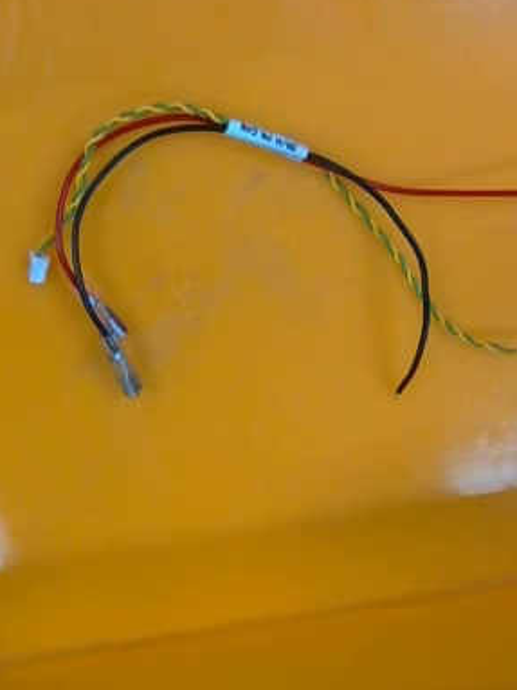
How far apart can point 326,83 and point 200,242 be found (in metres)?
0.057

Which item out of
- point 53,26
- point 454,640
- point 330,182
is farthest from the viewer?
point 454,640

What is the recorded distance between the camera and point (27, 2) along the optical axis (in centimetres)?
18.8

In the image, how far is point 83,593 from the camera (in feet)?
0.798

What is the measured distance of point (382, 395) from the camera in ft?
0.784

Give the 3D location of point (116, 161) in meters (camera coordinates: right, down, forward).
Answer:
(-0.041, -0.053, 0.204)

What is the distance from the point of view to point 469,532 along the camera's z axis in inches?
10.25

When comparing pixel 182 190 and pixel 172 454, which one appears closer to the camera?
pixel 182 190

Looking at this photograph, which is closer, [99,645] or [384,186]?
[384,186]

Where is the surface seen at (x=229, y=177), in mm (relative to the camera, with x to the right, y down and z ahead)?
(-9, -49, 210)

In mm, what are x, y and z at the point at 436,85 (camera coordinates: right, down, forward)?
(51, -74, 213)

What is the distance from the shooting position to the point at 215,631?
0.255m

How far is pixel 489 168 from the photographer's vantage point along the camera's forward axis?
22.2 cm

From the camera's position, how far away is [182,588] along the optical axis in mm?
248

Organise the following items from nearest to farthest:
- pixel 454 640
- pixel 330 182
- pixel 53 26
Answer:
pixel 53 26, pixel 330 182, pixel 454 640

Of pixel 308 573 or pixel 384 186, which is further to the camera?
pixel 308 573

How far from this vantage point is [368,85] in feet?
0.688

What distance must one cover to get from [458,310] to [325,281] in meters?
0.045

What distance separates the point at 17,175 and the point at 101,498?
0.351 feet

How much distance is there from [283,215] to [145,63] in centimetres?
5.8

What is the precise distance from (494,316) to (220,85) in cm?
11.2

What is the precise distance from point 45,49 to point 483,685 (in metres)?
0.235

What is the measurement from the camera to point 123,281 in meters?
0.214
